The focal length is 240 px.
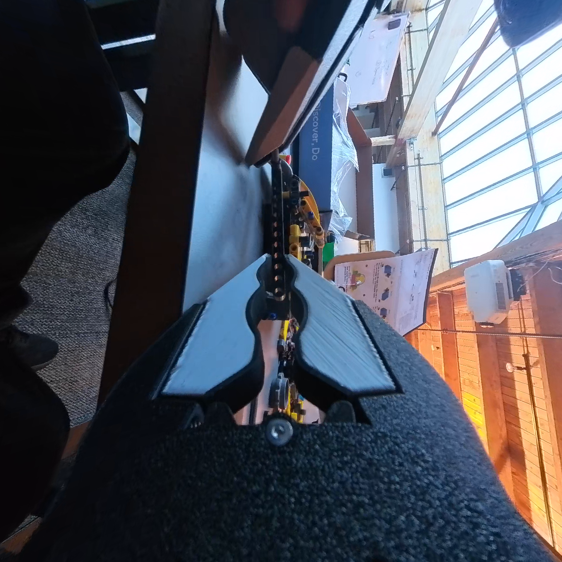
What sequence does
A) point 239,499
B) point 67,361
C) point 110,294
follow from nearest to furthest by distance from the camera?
1. point 239,499
2. point 67,361
3. point 110,294

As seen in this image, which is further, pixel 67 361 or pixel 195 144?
pixel 67 361

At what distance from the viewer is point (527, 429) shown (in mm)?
3266

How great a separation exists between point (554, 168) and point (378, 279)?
6.138m

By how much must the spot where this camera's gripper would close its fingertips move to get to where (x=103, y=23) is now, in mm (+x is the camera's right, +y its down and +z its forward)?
(-392, -554, 368)

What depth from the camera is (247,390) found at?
0.230ft

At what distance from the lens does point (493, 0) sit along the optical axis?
129 mm

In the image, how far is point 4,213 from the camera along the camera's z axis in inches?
7.26

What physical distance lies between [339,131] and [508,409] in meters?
5.140

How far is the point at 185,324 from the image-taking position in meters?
0.085

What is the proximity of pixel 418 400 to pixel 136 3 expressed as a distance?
82.3cm

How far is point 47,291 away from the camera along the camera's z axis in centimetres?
64.0

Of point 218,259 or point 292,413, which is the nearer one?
point 218,259

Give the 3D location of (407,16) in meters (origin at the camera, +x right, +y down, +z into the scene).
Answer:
(1.168, -2.437, 2.175)

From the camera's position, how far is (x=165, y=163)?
0.340 ft

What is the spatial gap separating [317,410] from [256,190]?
1.612 ft

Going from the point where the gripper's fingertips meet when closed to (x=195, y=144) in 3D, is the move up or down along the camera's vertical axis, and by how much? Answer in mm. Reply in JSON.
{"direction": "up", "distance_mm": 46}

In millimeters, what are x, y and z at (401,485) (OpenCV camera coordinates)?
(23, 38, 44)

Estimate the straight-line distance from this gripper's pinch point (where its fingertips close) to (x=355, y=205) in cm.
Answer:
71.6

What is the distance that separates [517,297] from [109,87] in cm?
382.0

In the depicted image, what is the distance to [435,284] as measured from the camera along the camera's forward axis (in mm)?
4791

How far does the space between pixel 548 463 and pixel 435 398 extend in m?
4.915

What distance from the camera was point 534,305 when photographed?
283.7 cm

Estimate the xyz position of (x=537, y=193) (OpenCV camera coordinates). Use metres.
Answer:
(5.202, -1.781, 4.775)

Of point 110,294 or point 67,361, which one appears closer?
point 67,361

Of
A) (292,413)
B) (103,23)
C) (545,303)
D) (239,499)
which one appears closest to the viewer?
(239,499)

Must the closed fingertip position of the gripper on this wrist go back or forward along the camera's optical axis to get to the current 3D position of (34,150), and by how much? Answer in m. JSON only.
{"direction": "forward", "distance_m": 0.032}
